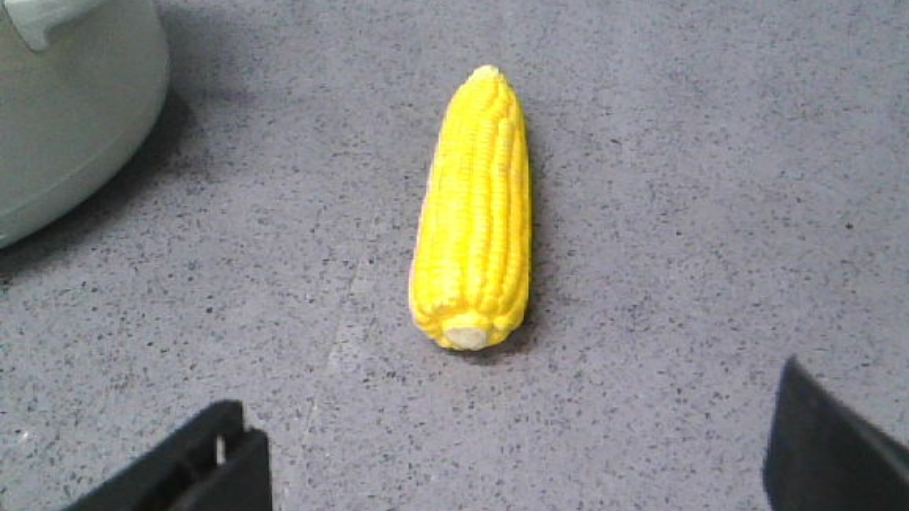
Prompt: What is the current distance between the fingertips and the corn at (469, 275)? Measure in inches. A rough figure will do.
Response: About 8 in from the corn.

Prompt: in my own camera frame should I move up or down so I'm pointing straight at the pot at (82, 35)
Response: Up from the camera's view.

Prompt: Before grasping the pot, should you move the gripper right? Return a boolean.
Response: false

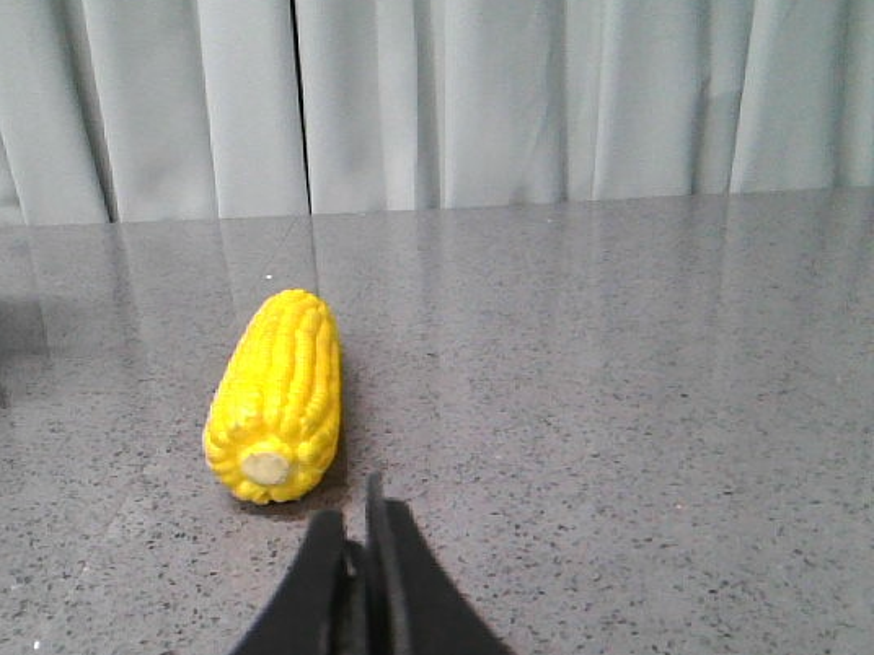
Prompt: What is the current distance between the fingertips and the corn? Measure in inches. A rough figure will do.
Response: About 7 in from the corn.

